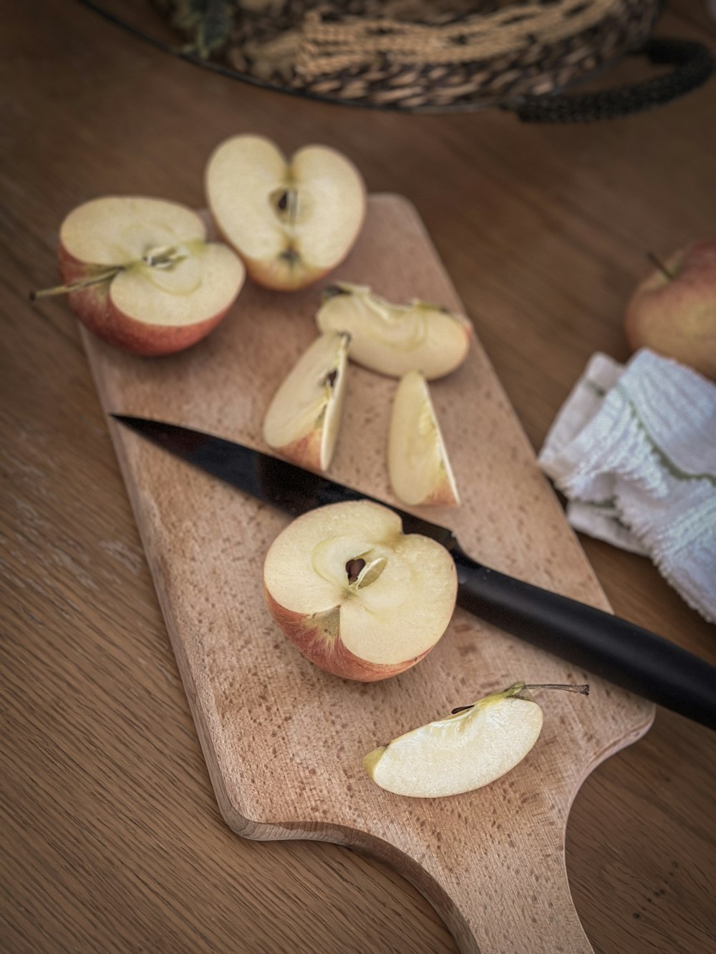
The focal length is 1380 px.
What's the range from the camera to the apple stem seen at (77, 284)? Depth: 55 centimeters.
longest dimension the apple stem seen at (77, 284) About 4 centimeters.
